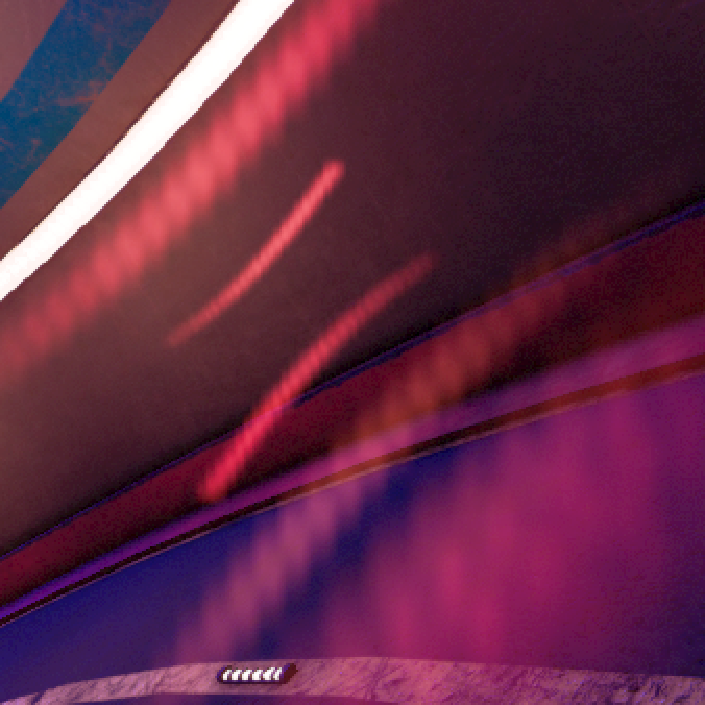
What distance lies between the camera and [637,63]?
9049mm

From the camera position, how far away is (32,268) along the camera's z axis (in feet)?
58.0

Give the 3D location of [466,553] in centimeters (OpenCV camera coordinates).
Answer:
(109, 197, 697)

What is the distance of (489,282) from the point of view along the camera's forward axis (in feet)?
38.6

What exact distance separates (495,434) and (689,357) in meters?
2.75

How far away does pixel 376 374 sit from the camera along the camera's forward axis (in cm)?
1315

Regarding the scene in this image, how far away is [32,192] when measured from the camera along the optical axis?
51.4 ft

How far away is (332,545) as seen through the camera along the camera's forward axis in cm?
931

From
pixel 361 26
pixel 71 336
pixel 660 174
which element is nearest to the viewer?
pixel 660 174

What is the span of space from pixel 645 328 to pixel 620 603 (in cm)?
592

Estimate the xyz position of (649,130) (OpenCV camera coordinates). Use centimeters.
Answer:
(397, -305, 935)

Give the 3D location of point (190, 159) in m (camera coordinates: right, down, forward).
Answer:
(-3.56, -4.23, 14.00)

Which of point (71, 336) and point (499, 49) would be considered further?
point (71, 336)

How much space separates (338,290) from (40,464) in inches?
450

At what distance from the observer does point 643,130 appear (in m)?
9.39

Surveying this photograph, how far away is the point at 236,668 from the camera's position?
7194 millimetres

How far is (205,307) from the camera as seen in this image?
15394 millimetres

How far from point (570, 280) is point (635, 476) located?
14.6 ft

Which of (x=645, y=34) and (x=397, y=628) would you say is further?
(x=645, y=34)

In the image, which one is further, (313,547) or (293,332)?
(293,332)

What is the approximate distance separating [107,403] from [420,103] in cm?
1163

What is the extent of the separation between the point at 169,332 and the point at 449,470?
9000mm

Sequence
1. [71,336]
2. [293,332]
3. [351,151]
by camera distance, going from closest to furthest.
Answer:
[351,151], [293,332], [71,336]
